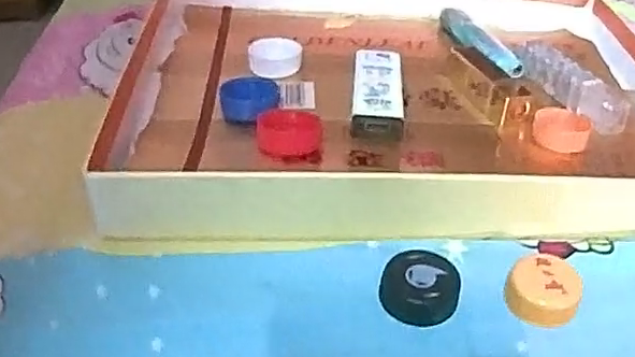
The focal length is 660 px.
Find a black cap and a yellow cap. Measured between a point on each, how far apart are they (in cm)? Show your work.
Black cap: pixel (418, 286), depth: about 24.2 cm
Yellow cap: pixel (543, 289), depth: about 24.7 cm
Offset in the image plane: about 4.8 cm
Depth offset = 24.7 - 24.2 = 0.5 cm
Total distance = sqrt(offset in the image plane^2 + depth offset^2) = sqrt(4.8^2 + 0.5^2) = 4.8 cm
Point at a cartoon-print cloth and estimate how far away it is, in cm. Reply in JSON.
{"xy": [171, 344], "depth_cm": 22.4}
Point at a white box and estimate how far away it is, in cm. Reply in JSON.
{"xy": [376, 94], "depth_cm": 33.5}
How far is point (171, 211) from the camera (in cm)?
25.1
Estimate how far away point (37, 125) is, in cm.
32.2
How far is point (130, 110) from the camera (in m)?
0.306
